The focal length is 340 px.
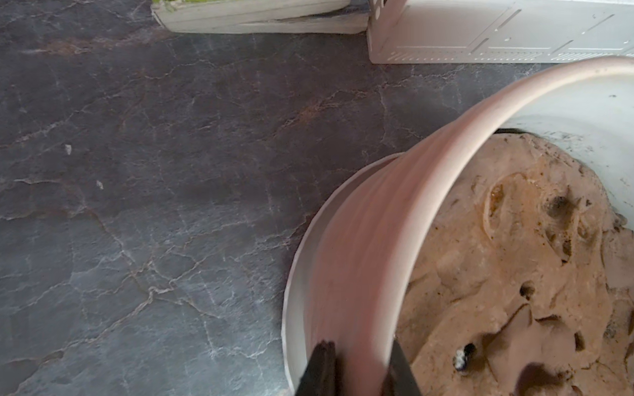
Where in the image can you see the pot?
[374,232]

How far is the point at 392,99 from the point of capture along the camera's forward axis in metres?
0.268

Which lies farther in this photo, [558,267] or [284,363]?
[284,363]

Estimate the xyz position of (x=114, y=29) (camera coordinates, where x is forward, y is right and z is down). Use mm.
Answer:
(247, -139, -111)

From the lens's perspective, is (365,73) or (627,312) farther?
(365,73)

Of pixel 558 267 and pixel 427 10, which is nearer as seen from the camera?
pixel 558 267

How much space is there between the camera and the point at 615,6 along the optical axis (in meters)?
0.203

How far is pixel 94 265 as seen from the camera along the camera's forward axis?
236mm

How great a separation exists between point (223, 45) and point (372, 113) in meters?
0.121

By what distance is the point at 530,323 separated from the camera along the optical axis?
0.418 feet

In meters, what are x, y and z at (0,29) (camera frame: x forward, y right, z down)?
(0.239, -0.203, -0.104)

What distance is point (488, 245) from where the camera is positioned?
0.418ft

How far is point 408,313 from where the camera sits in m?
0.120

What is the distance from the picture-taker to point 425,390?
120 mm

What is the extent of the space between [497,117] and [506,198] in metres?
0.064

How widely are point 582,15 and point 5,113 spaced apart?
0.392 metres

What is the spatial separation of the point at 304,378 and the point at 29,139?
0.249 metres

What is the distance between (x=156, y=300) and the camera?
238 millimetres
